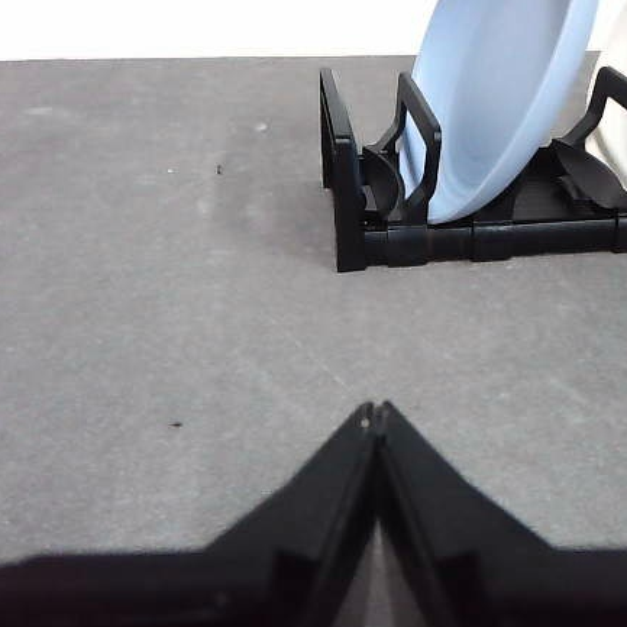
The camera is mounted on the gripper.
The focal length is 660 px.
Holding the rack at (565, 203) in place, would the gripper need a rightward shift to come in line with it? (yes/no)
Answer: Yes
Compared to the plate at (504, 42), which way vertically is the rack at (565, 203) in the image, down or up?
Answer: Down
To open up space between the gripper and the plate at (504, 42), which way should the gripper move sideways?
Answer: Left
